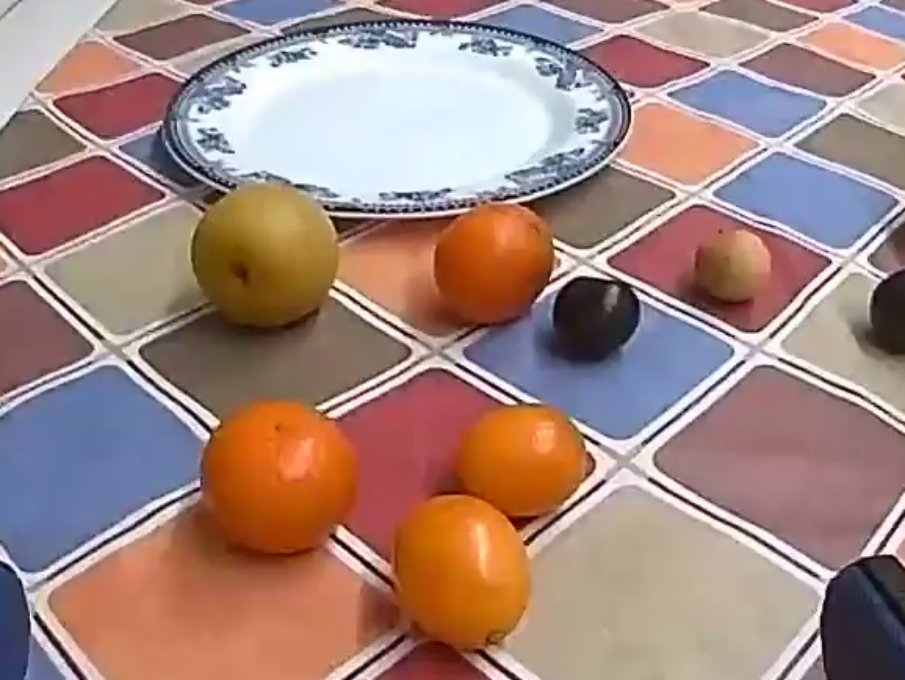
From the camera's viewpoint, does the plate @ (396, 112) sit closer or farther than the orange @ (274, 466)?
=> Farther.
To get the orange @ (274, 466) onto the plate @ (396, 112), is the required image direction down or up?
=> Up.
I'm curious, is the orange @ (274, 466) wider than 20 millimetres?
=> Yep.
